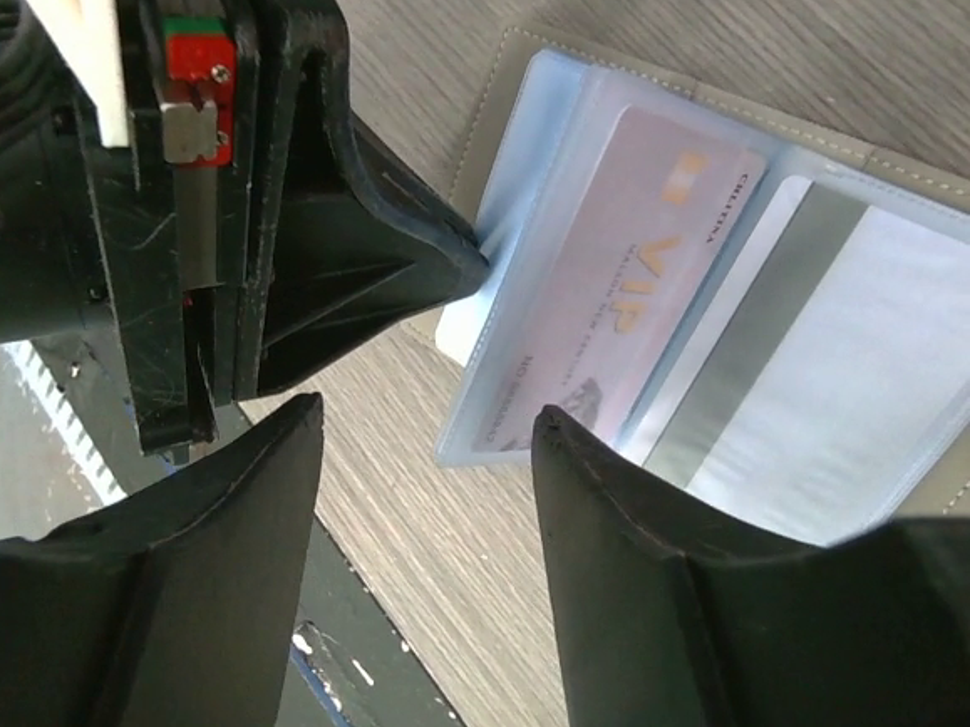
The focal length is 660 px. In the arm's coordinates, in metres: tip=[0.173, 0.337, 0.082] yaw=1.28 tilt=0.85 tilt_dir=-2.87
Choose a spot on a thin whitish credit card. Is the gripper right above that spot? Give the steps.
Thin whitish credit card: pixel (670, 188)
Spot straight below the gripper: (525, 365)
Offset right in the picture ≈ 0.039 m
Offset up in the picture ≈ 0.052 m
Picture right, in the arm's axes = (cos(yaw), sin(yaw)) = (cos(1.28), sin(1.28)) = (0.287, 0.958)
Picture up, in the arm's axes = (-sin(yaw), cos(yaw)) = (-0.958, 0.287)
Move = offset right × picture right + offset up × picture up = 0.039 × (0.287, 0.958) + 0.052 × (-0.958, 0.287) = (-0.039, 0.052) m
New position = tip + move = (0.173, 0.337) + (-0.039, 0.052) = (0.134, 0.389) m
Length of the move = √((-0.039)² + 0.052²) = 0.065 m
Lined up (within 0.02 m)? 0.065 ≥ 0.02, so no
